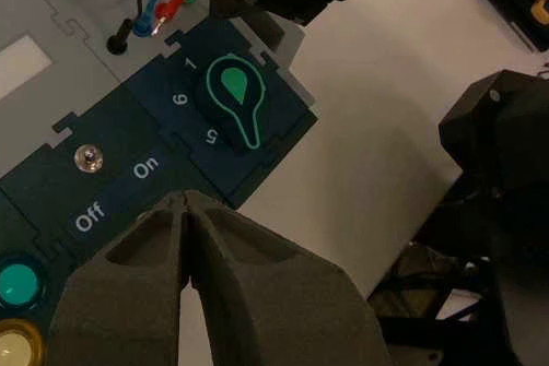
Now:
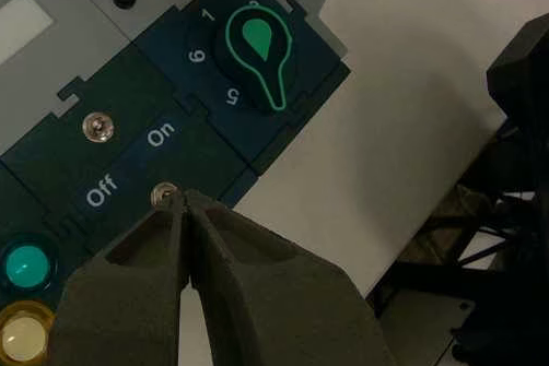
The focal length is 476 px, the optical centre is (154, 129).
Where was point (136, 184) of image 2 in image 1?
[122, 211]
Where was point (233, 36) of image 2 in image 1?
[213, 82]
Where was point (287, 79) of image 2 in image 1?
[260, 122]
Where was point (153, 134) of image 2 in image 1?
[139, 167]
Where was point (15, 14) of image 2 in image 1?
[18, 54]
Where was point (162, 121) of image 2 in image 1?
[147, 156]
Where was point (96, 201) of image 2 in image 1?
[85, 226]
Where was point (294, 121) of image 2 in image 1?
[267, 161]
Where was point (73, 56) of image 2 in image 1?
[69, 93]
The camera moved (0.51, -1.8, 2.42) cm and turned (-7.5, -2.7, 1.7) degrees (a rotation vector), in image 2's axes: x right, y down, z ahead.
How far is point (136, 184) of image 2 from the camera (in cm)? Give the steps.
In image 1: (122, 211)
Lens distortion: small
With the camera's turn undone = (122, 211) rotated by (7.5, 2.7, -1.7) degrees = (146, 148)
Parallax in y = 148 - 184 = -36 px
Pixels from centre = 148 - 129 = 19 px
Depth = (focal length * move down - pixels from centre * move ahead) / parallax = (476 * (-1.8) - 19 * 2.42) / (-36) = (-856.8 - 45.98) / (-36) = -902.78 / (-36) = 25.1 cm
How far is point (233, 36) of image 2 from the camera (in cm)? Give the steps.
In image 1: (213, 82)
Lens distortion: small
With the camera's turn undone = (213, 82) rotated by (7.5, 2.7, -1.7) degrees = (235, 15)
Parallax in y = 15 - 36 = -21 px
Pixels from centre = 15 - 129 = -114 px
Depth = (focal length * move down - pixels from centre * move ahead) / parallax = (476 * (-1.8) - (-114) * 2.42) / (-21) = (-856.8 - (-275.88)) / (-21) = -580.92 / (-21) = 27.7 cm
